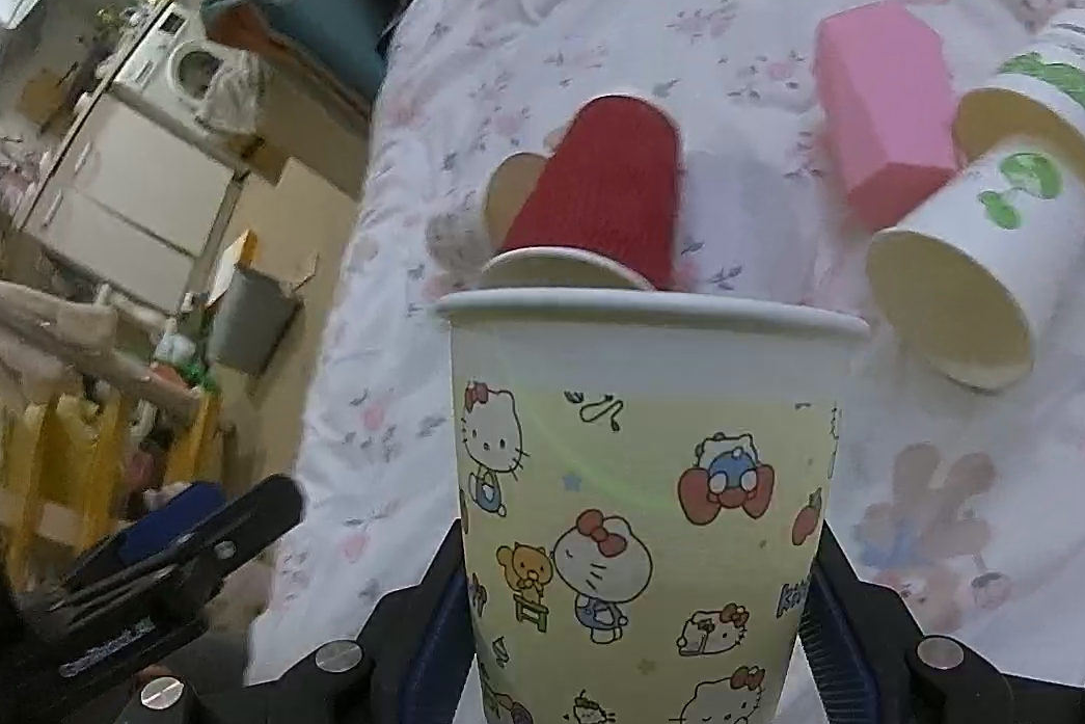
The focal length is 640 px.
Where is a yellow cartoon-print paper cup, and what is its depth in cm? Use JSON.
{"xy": [644, 529], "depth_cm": 7.6}
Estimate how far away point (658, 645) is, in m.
0.078
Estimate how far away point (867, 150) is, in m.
0.230
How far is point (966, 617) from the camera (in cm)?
18.3
